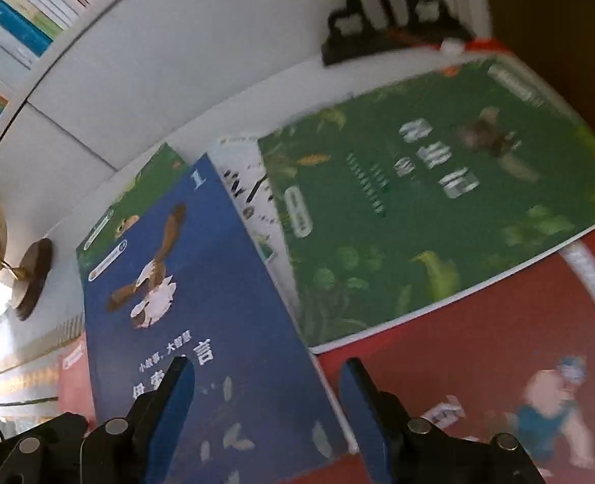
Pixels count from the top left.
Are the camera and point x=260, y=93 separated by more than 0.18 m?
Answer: yep
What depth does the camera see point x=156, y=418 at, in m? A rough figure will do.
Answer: 0.07 m
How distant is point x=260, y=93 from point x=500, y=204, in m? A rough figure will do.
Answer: 0.26 m
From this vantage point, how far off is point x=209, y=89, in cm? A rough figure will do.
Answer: 33 cm
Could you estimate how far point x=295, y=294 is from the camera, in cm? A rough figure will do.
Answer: 16 cm
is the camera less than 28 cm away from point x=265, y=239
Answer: yep
